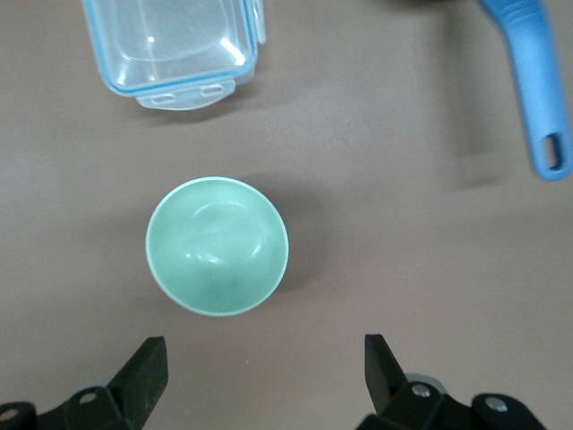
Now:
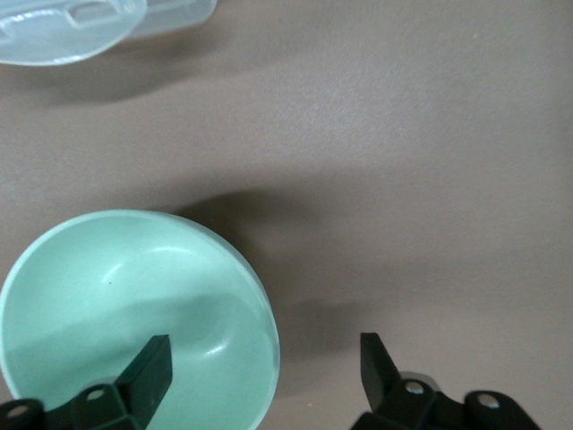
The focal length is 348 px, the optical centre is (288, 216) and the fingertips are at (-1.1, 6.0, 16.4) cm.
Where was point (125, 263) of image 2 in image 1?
[207, 207]
